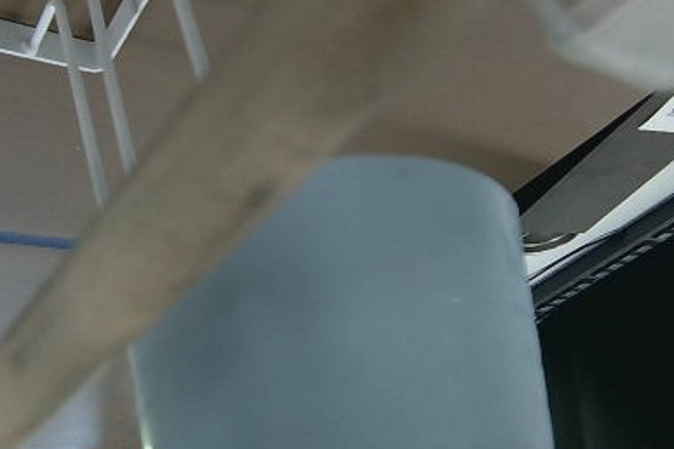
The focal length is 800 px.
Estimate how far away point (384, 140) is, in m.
0.394
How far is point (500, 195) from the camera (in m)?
0.138
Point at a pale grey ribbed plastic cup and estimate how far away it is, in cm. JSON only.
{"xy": [347, 416], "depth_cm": 11.0}
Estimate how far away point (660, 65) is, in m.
0.102
